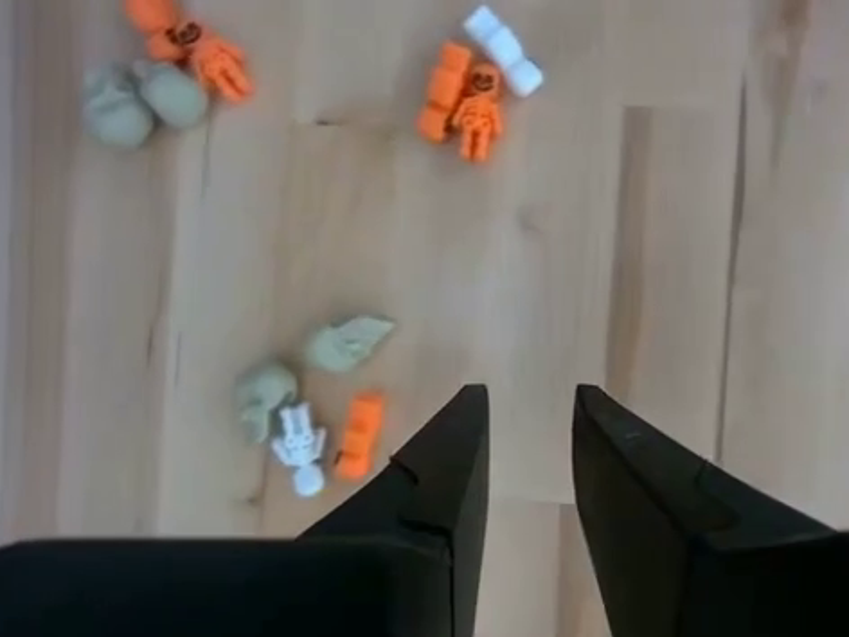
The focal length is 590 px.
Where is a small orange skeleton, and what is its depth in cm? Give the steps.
Location: (475, 119)
Endpoints: (477, 65), (477, 161)
Size in pixels = 161 - 65 = 96 px
Physical size ≈ 3.5 cm
Depth = focal length · physical size / size in pixels = 590 · 3.5 / 96 = 21.5 cm
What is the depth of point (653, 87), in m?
0.224
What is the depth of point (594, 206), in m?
0.226
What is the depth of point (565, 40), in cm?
22.6
